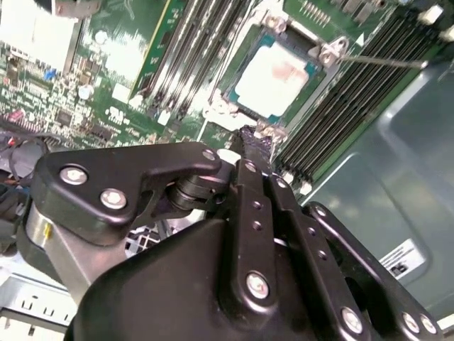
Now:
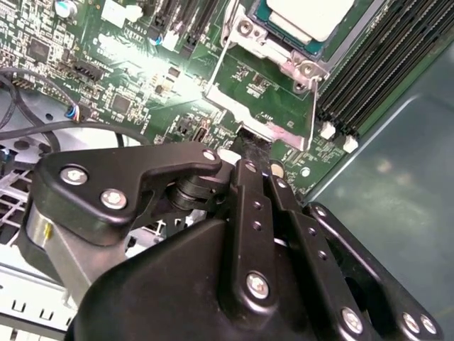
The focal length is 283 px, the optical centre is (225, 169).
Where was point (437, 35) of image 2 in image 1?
[366, 111]
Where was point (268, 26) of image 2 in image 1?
[238, 105]
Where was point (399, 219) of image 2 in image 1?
hidden
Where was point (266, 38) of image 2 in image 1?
[237, 112]
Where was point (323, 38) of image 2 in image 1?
[279, 114]
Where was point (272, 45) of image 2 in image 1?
[242, 116]
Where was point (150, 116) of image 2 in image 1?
hidden
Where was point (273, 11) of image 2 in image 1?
[240, 96]
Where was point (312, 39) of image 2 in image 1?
[271, 114]
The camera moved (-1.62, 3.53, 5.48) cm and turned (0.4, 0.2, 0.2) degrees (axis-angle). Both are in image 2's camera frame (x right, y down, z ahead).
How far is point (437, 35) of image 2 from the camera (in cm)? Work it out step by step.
Match in image 1: (366, 111)
Lens distortion: small
With the camera's turn undone = (366, 111) rotated by (-0.4, -0.2, -0.2) degrees = (364, 113)
Shift in y = 113 - 35 = 78 px
Pixels from centre = 113 - 169 = -56 px
Depth = (focal length × move down - pixels from centre × move ahead) / shift = (283 × 3.53 - (-56) × 5.48) / 78 = (998.99 - (-306.88)) / 78 = 1305.87 / 78 = 16.7 cm
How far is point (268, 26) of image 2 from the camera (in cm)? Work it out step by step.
Match in image 1: (238, 105)
Lens distortion: small
With the camera's turn undone = (238, 105) rotated by (-0.4, -0.2, -0.2) degrees = (237, 107)
Shift in y = 107 - 26 = 81 px
Pixels from centre = 107 - 169 = -62 px
Depth = (focal length × move down - pixels from centre × move ahead) / shift = (283 × 3.53 - (-62) × 5.48) / 81 = (998.99 - (-339.76)) / 81 = 1338.75 / 81 = 16.5 cm
